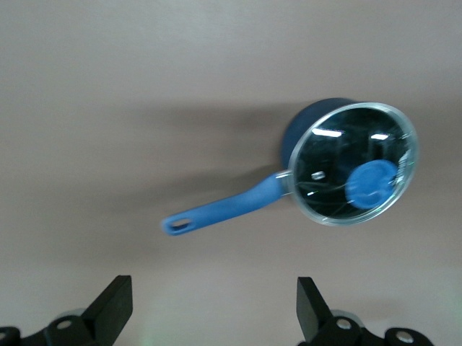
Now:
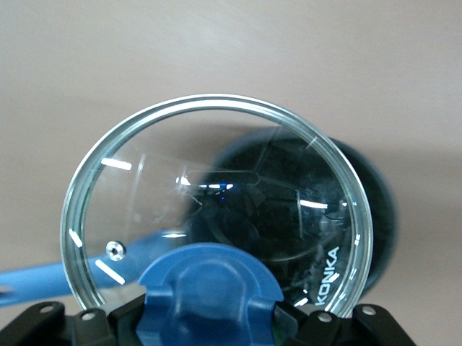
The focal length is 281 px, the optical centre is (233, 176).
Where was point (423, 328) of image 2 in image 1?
[427, 219]
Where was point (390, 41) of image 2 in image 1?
[398, 26]
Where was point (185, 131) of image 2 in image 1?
[265, 106]
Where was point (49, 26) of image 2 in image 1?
[166, 45]
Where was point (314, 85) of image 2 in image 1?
[349, 63]
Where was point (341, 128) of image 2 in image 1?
[368, 90]
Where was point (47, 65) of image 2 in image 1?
[165, 73]
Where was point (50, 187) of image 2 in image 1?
[169, 160]
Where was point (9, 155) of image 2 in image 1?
[139, 142]
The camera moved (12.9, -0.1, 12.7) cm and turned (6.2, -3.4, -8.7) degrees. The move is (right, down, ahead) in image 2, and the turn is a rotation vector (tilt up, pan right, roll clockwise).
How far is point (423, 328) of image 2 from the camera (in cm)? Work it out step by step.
Match in image 1: (427, 219)
Lens distortion: small
Without the rotation = (427, 219) rotated by (-6.2, 3.4, 8.7) degrees = (447, 286)
Parallax in y = 286 − 328 = -42 px
Pixels from centre = 286 − 176 = 110 px
Depth = (focal length × move down − pixels from centre × move ahead) ÷ parallax = (281 × (-0.1) − 110 × 12.7) ÷ (-42) = (-28.1 − 1397) ÷ (-42) = -1425.1 ÷ (-42) = 33.9 cm
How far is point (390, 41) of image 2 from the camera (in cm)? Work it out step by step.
Match in image 1: (398, 26)
Lens distortion: small
Without the rotation = (398, 26) rotated by (-6.2, 3.4, 8.7) degrees = (432, 85)
Parallax in y = 85 − 41 = 44 px
Pixels from centre = 85 − 176 = -91 px
Depth = (focal length × move down − pixels from centre × move ahead) ÷ parallax = (281 × (-0.1) − (-91) × 12.7) ÷ 44 = (-28.1 − (-1155.7)) ÷ 44 = 1127.6 ÷ 44 = 25.6 cm
